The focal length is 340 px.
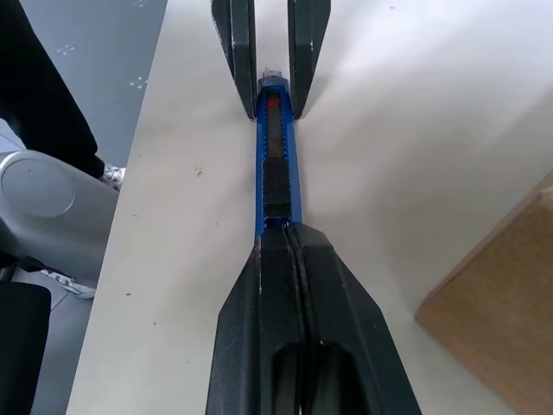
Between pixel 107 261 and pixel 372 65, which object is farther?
pixel 372 65

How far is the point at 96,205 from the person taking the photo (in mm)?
336

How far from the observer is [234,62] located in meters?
0.121

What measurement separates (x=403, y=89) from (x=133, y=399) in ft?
0.514

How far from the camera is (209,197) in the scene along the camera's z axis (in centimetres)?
12.6

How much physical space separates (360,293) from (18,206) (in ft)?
1.034

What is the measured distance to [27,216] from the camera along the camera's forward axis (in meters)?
0.285

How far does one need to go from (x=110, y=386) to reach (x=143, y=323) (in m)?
0.018

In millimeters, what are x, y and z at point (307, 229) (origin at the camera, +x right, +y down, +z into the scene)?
(9, 6, 89)

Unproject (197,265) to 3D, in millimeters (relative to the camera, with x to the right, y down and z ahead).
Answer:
(-24, 19, 113)

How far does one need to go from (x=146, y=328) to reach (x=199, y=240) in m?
0.032

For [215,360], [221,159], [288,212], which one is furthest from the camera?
[221,159]

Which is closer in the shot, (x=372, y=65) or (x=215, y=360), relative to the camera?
(x=215, y=360)

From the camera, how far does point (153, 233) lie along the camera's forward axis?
0.389ft

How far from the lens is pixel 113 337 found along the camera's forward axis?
0.100 m

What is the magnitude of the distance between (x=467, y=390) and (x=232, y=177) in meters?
0.098

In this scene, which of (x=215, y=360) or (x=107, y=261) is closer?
(x=215, y=360)

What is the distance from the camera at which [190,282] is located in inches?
4.33

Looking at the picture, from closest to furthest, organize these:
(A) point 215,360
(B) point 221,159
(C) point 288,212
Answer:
(A) point 215,360, (C) point 288,212, (B) point 221,159

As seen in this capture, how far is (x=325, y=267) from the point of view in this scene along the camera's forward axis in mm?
69

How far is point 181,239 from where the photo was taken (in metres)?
0.117

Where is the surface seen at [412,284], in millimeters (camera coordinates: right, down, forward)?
(43, 23, 102)
